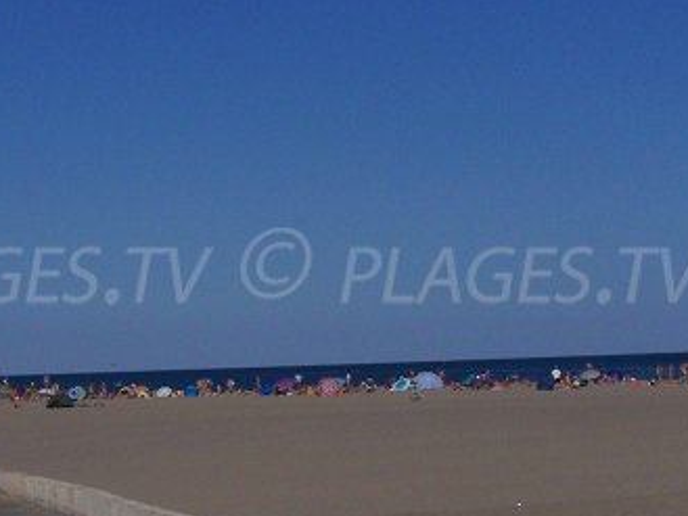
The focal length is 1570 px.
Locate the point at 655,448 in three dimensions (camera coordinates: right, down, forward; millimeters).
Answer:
(5050, 3085, 25326)

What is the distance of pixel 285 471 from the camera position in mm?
22298

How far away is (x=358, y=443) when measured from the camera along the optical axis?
2839 centimetres

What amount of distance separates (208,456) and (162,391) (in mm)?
40651

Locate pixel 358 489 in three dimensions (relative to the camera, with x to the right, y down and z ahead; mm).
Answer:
(179, 2833, 19042)

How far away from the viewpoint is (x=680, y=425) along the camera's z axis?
31.9 m

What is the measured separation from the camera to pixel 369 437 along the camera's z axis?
30.3 m

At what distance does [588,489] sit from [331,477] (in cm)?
421

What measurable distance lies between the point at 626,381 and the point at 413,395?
1549cm

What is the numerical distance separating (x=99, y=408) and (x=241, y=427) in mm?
16724

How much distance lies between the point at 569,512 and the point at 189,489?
594cm

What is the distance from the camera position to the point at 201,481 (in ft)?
68.4

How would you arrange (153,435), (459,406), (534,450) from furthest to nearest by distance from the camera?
(459,406) > (153,435) > (534,450)

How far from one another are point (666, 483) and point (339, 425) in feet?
57.8

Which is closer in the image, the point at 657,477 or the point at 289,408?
the point at 657,477

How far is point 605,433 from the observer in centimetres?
2971

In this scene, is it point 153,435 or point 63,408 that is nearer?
point 153,435

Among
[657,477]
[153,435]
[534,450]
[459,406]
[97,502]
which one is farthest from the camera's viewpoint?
[459,406]

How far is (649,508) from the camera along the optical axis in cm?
1539

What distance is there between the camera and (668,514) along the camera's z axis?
14.7m

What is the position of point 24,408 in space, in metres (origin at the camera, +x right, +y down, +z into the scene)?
(-10.95, 5.15, 53.43)

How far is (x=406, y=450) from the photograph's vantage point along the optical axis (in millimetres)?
26380

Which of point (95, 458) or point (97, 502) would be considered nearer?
point (97, 502)
